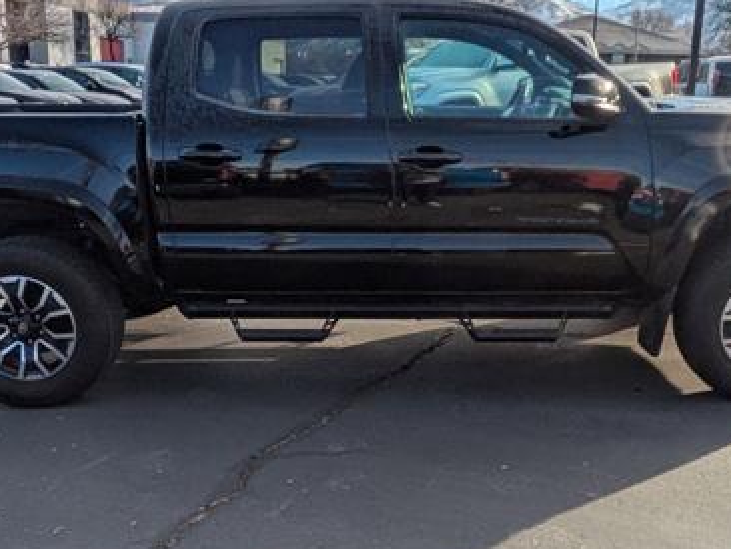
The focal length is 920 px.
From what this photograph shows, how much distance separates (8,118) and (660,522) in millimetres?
3479

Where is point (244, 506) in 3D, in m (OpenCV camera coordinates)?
(-0.48, 0.92, 3.67)

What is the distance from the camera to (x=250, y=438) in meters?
4.36

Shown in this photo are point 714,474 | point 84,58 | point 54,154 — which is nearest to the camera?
point 714,474

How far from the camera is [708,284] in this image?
14.6 feet

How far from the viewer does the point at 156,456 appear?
4.19 meters

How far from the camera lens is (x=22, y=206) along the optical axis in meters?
4.60

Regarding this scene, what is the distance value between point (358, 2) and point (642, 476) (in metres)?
2.59

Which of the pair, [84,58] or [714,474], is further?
[84,58]

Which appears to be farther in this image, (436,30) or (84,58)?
(84,58)

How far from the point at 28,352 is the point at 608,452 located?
287 cm

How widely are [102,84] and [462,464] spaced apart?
23.1 metres

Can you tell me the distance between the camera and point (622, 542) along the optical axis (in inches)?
130

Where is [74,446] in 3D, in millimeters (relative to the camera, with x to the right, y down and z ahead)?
(-1346, 799, 4324)

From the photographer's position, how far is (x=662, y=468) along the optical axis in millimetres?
3916

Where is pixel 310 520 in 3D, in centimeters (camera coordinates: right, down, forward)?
(-21, 95, 353)

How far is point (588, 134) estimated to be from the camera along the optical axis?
14.4ft

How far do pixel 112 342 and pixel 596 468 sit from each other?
2441 mm

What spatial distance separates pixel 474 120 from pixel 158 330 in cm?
289

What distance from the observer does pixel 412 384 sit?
5.05m

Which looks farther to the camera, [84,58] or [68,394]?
[84,58]

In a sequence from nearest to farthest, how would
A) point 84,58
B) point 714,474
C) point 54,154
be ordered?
1. point 714,474
2. point 54,154
3. point 84,58

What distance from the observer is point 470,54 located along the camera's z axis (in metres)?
4.55
